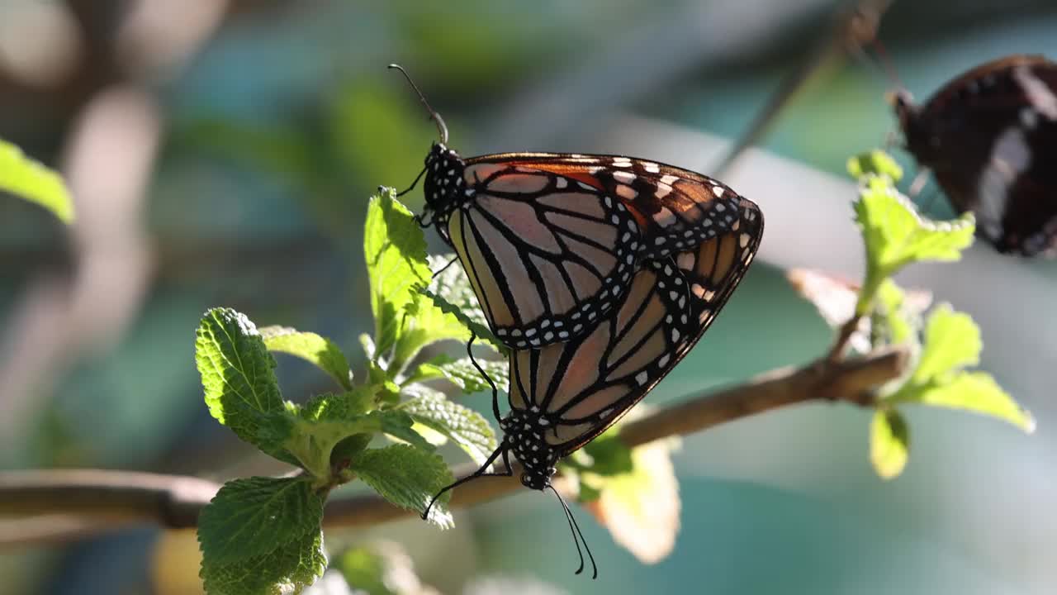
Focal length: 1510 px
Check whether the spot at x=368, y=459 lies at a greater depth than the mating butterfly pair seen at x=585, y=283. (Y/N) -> N
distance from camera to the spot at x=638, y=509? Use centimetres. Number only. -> 28.8
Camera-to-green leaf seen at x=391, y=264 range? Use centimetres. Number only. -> 22.1
